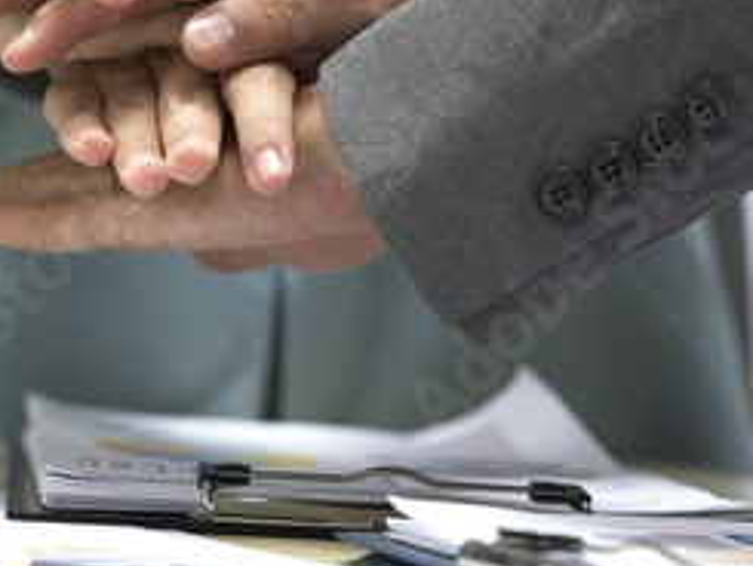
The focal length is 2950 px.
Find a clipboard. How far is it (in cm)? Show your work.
Pixel: (195, 518)
Edges: (7, 496), (379, 524)
Apparent span = √((379 - 7)² + (524 - 496)²) = 373 px
Real span ≈ 14.0 cm
Depth = focal length × real span / apparent span = 2950 × 14.0 / 373 = 110.7 cm
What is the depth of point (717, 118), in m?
1.133
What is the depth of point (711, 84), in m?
1.132
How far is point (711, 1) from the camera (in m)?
1.129
